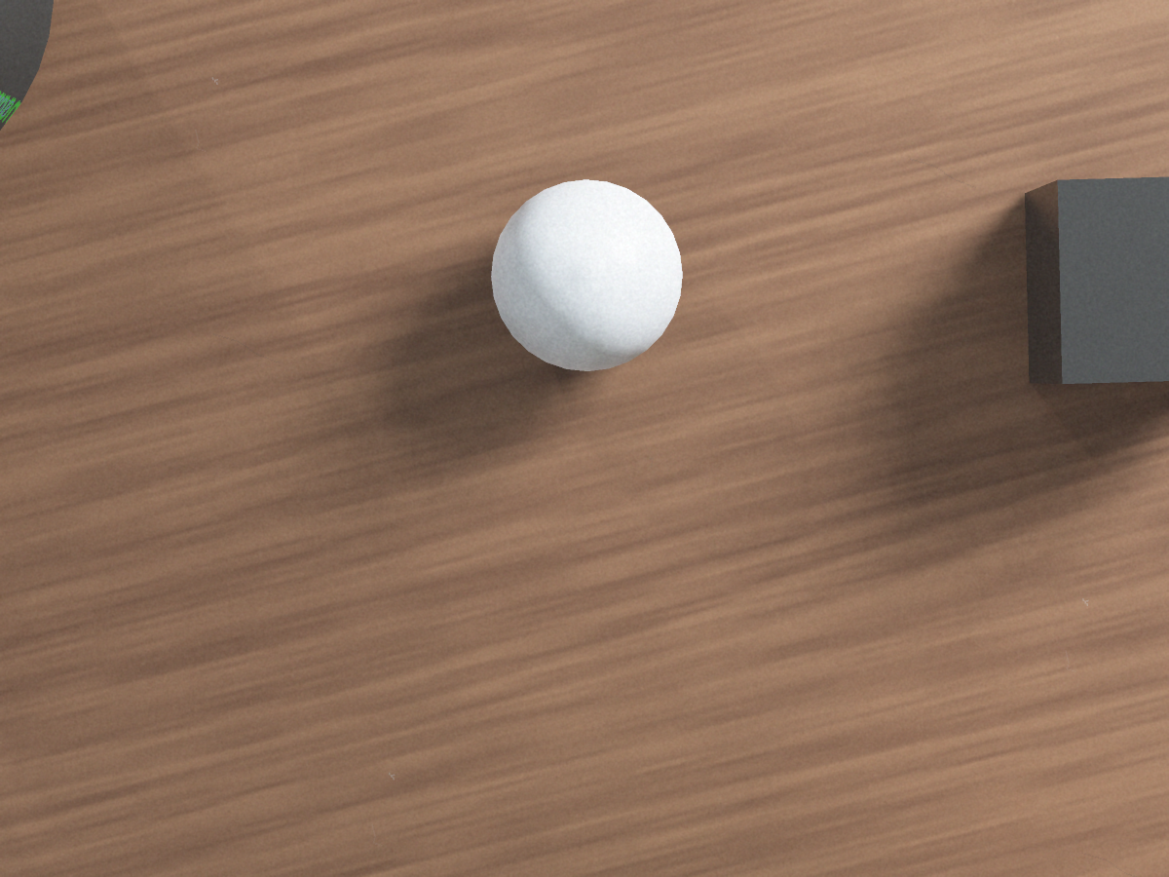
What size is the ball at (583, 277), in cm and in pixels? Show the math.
Real size ≈ 3.9 cm
Opposite edges: (519, 342), (653, 208)
Size in the image = sqrt((653 - 519)^2 + (342 - 208)^2) = 190 px
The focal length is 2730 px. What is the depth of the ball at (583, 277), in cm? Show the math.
Depth = focal length * real size / size in the image = 2730 * 3.9 / 190 = 56.0 cm
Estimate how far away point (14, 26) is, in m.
0.55
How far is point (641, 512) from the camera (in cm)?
59.1
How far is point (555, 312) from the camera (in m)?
0.55
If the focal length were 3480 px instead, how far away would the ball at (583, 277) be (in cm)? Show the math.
Depth = focal length * real size / size in the image = 3480 * 3.9 / 190 = 71.4 cm
